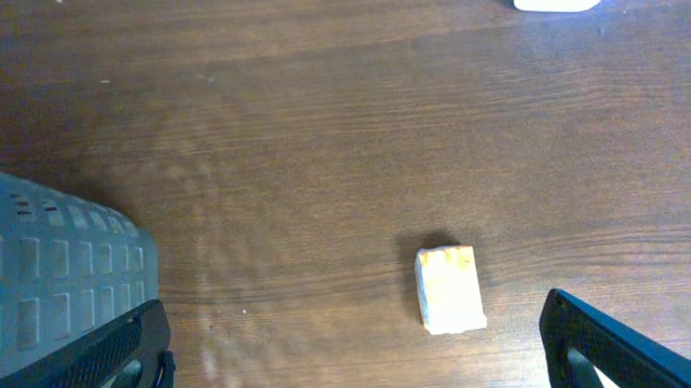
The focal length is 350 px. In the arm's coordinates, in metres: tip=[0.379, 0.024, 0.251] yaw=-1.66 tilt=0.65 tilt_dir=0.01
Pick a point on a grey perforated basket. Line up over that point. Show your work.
Grey perforated basket: at (78, 254)
Going straight down, the gripper lands at: (365, 278)
Gap right in the image: about -0.195 m
Gap up in the image: about 0.019 m
Image right, in the arm's axes = (cos(yaw), sin(yaw)) = (cos(-1.66), sin(-1.66)) = (-0.089, -0.996)
Image up, in the arm's axes = (-sin(yaw), cos(yaw)) = (0.996, -0.089)
Move = gap right * image right + gap up * image up = -0.195 * (-0.089, -0.996) + 0.019 * (0.996, -0.089) = (0.036, 0.193) m
Target = tip + move = (0.379, 0.024) + (0.036, 0.193) = (0.415, 0.217) m
Length of the move = sqrt(0.036^2 + 0.193^2) = 0.196 m
Lined up before moving (within 0.02 m)? 0.196 >= 0.02, so no
